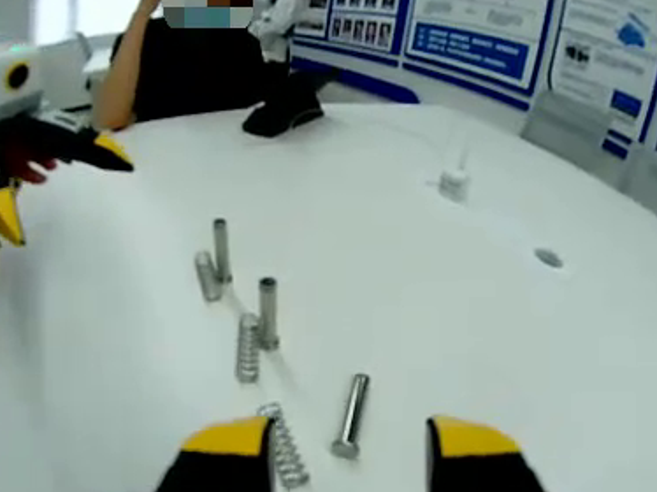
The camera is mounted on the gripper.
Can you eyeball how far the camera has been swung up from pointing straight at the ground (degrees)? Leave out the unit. 56
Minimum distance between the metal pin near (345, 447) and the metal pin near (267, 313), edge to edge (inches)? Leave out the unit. 2.3
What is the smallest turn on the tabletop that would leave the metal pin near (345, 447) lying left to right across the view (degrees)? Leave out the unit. 79
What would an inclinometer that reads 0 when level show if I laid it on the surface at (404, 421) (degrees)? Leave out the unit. 0
